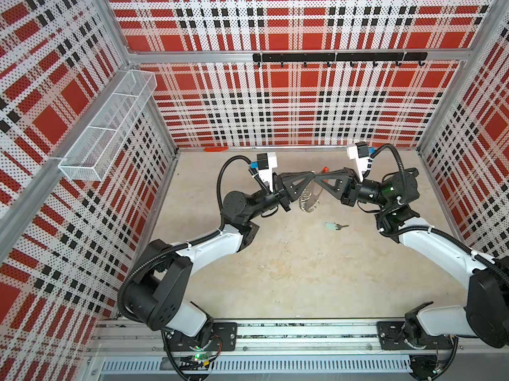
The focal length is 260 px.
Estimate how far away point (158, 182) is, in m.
1.176
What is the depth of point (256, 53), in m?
0.908
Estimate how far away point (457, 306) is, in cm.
52.2
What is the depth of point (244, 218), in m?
0.637
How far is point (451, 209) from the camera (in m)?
1.076
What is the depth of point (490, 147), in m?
0.864
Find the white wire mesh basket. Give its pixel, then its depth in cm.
(89, 161), 69.3 cm
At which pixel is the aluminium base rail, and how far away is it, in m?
(268, 349), 0.738 m
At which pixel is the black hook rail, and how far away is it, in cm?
(422, 58), 90.9 cm
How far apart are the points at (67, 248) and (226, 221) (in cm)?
43.0
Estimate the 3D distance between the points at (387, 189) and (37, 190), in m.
0.771
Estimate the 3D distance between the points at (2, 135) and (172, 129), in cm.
69.2
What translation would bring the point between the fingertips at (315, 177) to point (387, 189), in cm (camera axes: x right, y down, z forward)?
15.8, 2.7, -5.9
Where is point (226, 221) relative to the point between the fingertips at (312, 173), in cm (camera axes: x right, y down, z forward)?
-21.0, 11.8, -1.9
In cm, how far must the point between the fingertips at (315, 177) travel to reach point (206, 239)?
29.1
